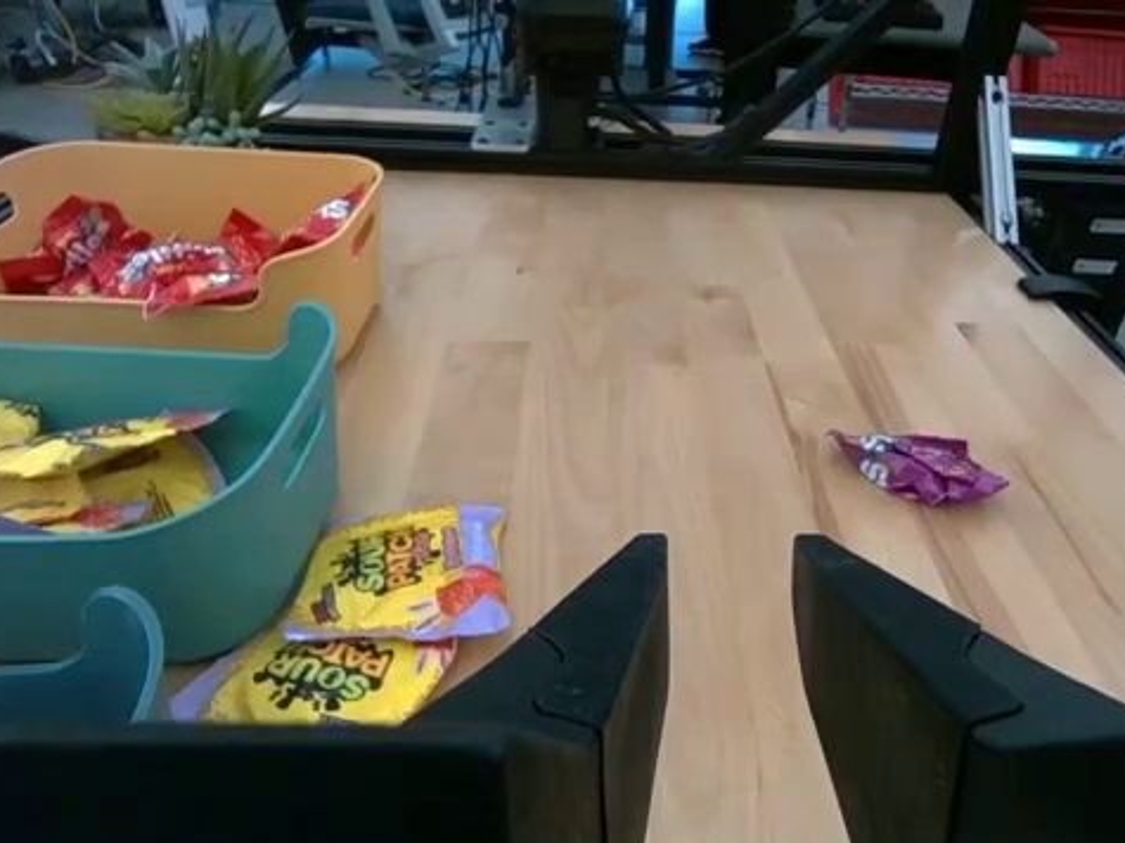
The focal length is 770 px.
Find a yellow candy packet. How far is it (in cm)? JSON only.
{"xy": [292, 683], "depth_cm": 25.2}
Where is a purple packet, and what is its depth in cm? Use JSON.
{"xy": [922, 470], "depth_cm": 37.1}
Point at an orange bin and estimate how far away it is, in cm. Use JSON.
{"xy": [176, 185], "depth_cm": 46.1}
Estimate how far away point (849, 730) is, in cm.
8.3
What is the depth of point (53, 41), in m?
3.56
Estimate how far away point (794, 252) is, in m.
0.60
